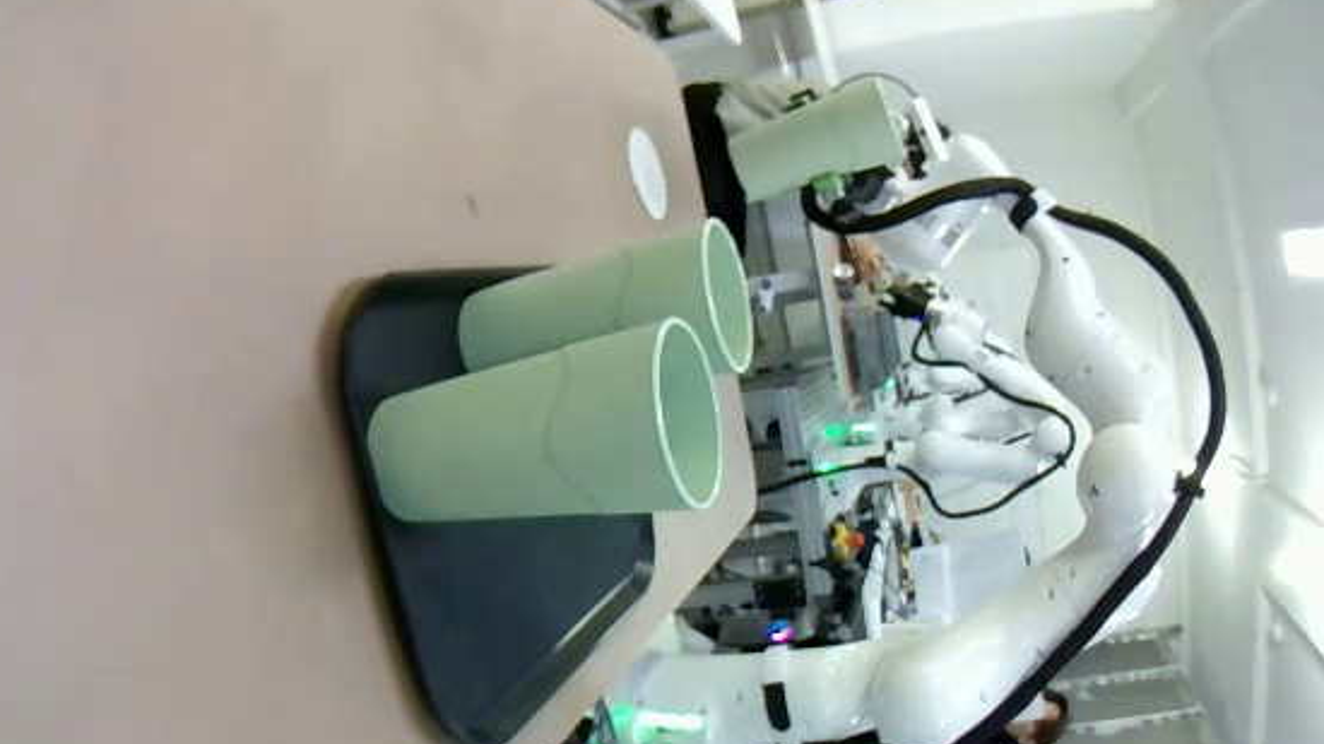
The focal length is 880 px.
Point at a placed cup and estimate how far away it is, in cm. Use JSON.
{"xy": [684, 273], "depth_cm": 43.6}
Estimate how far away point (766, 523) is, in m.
2.557
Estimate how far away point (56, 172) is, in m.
0.248
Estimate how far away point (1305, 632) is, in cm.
307.7
